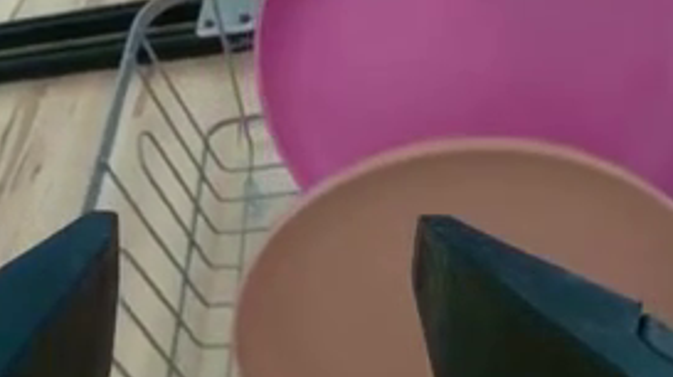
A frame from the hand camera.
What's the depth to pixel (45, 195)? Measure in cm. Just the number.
56.8

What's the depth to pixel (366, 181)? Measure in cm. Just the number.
29.9

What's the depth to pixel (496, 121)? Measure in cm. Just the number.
36.9

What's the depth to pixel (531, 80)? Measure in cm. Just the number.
36.6

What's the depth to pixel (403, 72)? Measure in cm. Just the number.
37.4

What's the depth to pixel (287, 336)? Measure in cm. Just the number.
32.9

